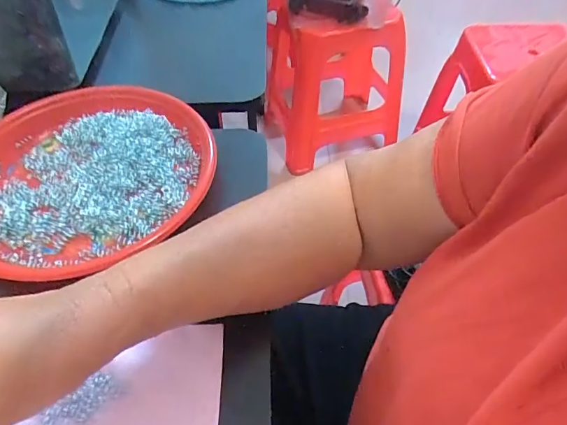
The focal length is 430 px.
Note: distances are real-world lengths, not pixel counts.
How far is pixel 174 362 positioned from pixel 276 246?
0.345 feet

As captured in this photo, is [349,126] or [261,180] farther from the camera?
[349,126]

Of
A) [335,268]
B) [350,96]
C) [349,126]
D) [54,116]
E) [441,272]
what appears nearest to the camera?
[441,272]

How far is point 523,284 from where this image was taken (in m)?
0.207

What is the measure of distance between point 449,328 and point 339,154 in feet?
4.522

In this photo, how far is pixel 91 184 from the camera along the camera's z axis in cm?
39.3

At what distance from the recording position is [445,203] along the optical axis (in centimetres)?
28.2

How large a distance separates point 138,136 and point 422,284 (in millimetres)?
297

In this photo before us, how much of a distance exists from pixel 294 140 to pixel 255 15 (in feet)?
2.538

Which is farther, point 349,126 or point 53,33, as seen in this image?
point 349,126

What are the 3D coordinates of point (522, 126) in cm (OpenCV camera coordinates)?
(12.7, -4.6, 23.0)

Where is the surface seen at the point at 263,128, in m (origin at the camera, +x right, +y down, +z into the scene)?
(-0.071, -0.299, 1.544)

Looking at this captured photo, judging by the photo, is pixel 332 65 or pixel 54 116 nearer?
pixel 54 116

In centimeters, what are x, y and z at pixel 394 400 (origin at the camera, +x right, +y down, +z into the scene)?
(7.0, 11.9, 27.4)

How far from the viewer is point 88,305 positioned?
21.3 cm

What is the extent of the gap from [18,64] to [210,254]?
1.295 ft

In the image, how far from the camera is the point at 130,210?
1.238ft

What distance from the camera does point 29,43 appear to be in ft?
1.611

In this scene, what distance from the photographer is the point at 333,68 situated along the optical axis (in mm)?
1603

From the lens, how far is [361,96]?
1.946 m

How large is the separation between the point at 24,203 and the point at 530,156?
0.393 metres

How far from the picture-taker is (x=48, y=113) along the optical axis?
45.7 centimetres

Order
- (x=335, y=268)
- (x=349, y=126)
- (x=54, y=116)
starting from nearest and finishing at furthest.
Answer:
(x=335, y=268) < (x=54, y=116) < (x=349, y=126)
